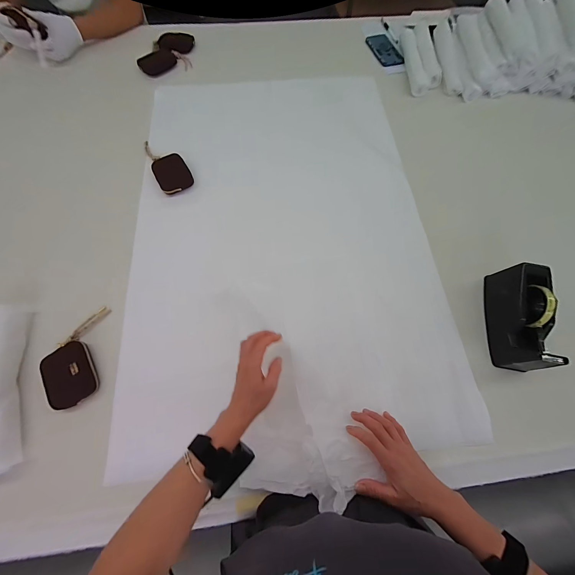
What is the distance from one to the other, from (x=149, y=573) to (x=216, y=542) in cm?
27.9

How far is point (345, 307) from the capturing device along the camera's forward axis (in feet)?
1.770

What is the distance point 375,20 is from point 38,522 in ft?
5.130

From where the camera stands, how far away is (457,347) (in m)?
0.511

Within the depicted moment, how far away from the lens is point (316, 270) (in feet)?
1.857

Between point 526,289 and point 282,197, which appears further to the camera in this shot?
point 282,197

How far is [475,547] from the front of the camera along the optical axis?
304mm

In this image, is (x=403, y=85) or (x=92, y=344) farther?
(x=403, y=85)

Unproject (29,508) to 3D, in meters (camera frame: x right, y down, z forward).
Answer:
(-0.431, 0.369, 0.421)

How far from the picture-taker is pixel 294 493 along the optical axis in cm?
39.0

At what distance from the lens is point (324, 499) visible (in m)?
0.377

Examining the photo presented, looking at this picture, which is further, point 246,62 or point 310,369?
point 246,62

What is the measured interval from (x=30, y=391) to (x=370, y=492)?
24.41 inches

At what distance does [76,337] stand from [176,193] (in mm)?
391

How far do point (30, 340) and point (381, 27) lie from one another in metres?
1.352

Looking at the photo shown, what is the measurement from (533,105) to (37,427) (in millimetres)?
1468

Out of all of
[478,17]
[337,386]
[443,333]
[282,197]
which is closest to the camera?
[337,386]

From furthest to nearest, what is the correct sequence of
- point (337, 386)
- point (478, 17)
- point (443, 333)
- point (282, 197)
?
point (478, 17) > point (282, 197) > point (443, 333) > point (337, 386)

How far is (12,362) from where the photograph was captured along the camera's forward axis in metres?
0.479

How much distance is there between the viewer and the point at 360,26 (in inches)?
34.89

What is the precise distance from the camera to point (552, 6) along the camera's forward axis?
690mm

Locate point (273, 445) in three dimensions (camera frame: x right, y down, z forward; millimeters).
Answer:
(-24, 266, 424)

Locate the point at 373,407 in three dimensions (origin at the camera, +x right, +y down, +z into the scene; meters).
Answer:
(0.158, 0.219, 0.460)
